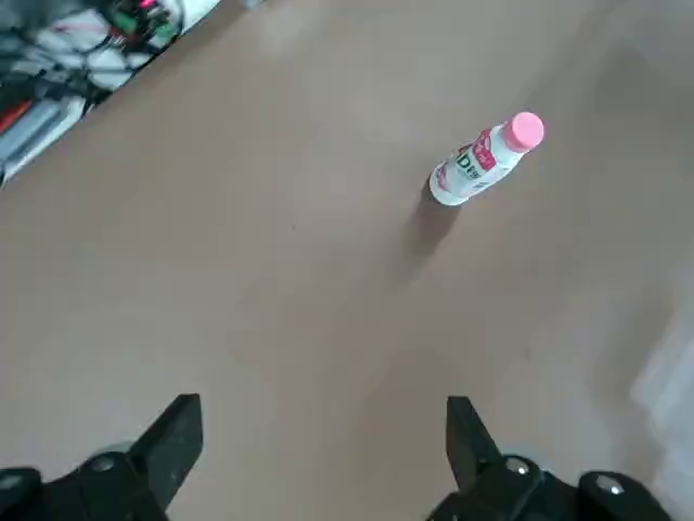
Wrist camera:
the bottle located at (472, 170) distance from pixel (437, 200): 0.115 metres
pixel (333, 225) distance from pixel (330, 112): 0.169 metres
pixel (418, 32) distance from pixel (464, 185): 0.289 metres
